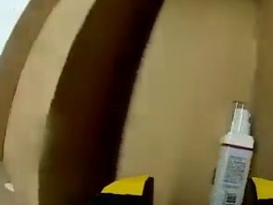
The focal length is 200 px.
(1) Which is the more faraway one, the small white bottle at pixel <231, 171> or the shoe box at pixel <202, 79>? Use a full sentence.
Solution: Comparing the small white bottle at pixel <231, 171> with the shoe box at pixel <202, 79>, the object at greater depth is the shoe box.
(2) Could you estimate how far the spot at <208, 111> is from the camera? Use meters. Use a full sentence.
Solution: In this image, the depth of the spot at <208, 111> is roughly 0.180 meters.
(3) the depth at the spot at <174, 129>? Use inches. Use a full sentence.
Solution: Relative to the camera, the spot at <174, 129> sits at a depth of 7.3 inches.
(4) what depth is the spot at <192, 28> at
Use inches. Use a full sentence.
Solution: The range from the camera to the spot at <192, 28> is 8.1 inches.
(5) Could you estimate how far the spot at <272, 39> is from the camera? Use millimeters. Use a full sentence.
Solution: The z-distance from the camera to the spot at <272, 39> is 141 millimeters.
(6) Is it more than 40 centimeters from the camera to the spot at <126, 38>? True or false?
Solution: False
